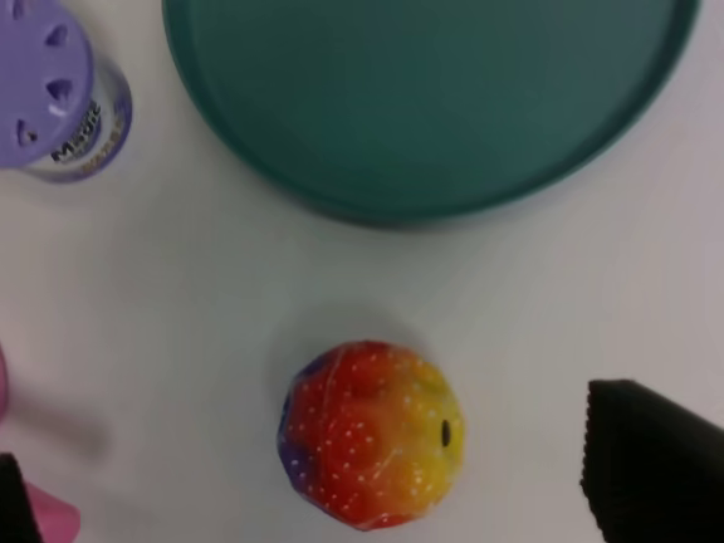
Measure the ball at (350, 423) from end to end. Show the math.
Physical size ≈ 6.6 cm
Endpoints: (289, 392), (456, 476)
Apparent size = sqrt((456 - 289)^2 + (476 - 392)^2) = 187 px
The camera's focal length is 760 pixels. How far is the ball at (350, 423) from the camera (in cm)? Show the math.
Depth = focal length * physical size / apparent size = 760 * 6.6 / 187 = 26.8 cm
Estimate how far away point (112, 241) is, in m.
0.36
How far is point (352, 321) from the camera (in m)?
0.33
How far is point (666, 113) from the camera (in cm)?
32.1
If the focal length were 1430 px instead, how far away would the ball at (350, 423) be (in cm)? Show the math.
Depth = focal length * physical size / apparent size = 1430 * 6.6 / 187 = 50.5 cm
